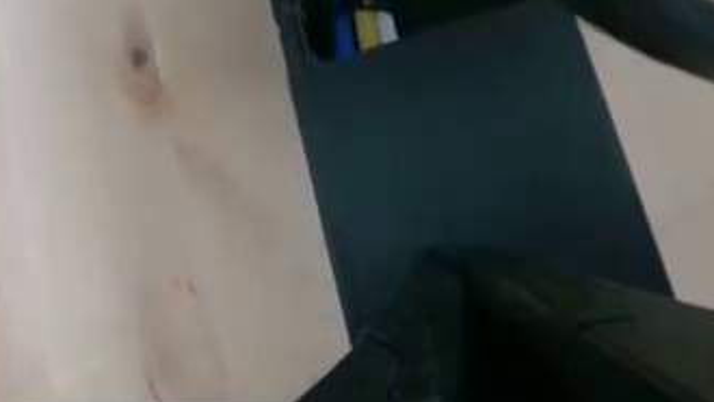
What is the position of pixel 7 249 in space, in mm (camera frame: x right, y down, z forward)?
(-76, 10, 158)

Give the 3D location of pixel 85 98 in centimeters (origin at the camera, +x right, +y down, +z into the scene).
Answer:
(-6.0, -2.3, 15.8)

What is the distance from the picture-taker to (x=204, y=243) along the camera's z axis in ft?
0.491

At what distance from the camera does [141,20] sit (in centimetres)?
15.7

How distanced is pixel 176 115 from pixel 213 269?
0.112ft

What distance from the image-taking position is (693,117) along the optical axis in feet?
0.435

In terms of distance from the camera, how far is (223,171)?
0.150 metres

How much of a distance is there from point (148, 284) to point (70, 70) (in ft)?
0.170

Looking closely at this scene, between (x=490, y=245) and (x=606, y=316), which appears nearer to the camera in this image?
(x=606, y=316)

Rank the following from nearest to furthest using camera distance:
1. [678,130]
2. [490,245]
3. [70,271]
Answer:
1. [490,245]
2. [678,130]
3. [70,271]

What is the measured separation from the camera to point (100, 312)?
15.3 centimetres

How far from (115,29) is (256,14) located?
1.29 inches

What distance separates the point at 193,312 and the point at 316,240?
0.098 ft

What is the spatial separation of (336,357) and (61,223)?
0.067m

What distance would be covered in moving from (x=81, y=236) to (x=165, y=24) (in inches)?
1.95

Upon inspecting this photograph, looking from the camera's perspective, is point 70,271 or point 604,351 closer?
point 604,351

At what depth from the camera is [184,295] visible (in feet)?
0.491

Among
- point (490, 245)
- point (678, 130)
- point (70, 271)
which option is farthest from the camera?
point (70, 271)

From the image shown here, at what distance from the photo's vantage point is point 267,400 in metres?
0.145

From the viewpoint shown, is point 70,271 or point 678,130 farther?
point 70,271

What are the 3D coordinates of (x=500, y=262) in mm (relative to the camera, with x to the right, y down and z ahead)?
(20, 8, 98)

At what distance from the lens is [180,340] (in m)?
0.149

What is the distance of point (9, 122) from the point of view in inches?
6.33
